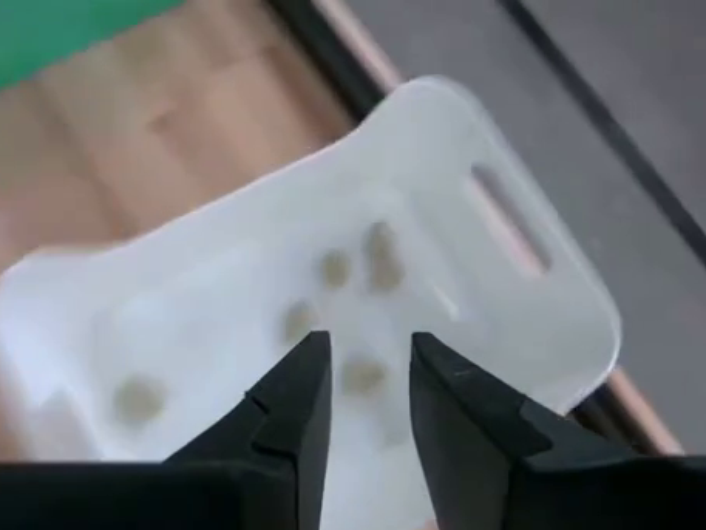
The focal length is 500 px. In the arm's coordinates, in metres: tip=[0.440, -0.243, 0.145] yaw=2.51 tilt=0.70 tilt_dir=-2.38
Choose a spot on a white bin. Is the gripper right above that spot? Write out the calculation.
White bin: at (519, 334)
Going straight down, the gripper lands at: (313, 404)
Gap right in the picture ≈ 0.091 m
Gap up in the picture ≈ 0.031 m
Picture right, in the arm's axes = (cos(yaw), sin(yaw)) = (cos(2.51), sin(2.51)) = (-0.807, 0.590)
Picture up, in the arm's axes = (-sin(yaw), cos(yaw)) = (-0.590, -0.807)
Move = gap right × picture right + gap up × picture up = 0.091 × (-0.807, 0.590) + 0.031 × (-0.590, -0.807) = (-0.092, 0.029) m
Goal = tip + move = (0.440, -0.243) + (-0.092, 0.029) = (0.348, -0.214) m
Distance to move = √((-0.092)² + 0.029²) = 0.096 m
Lined up (within 0.02 m)? 0.096 ≥ 0.02, so no
